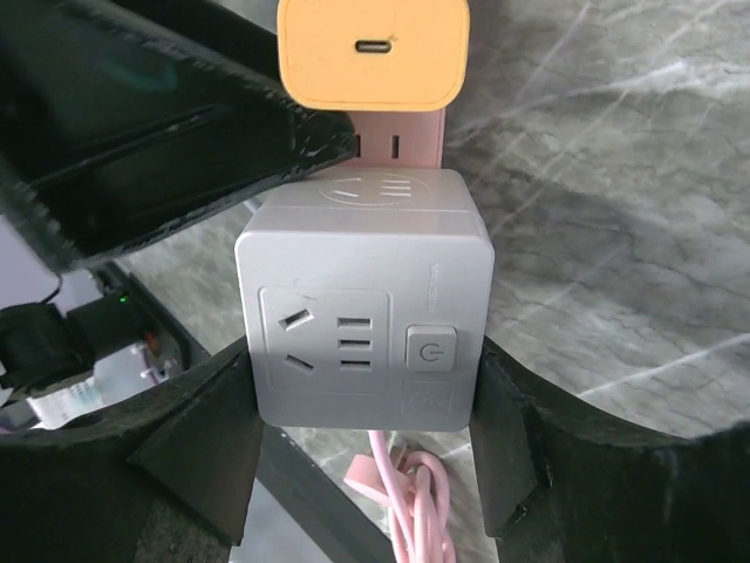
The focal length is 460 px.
need width of the power strip at [366, 263]
A rough figure will do.
The power strip at [366, 263]: about 0.06 m.
What's the distance to the power strip at [366, 263] from the camera position? A rough figure will do.
Close to 0.10 m.
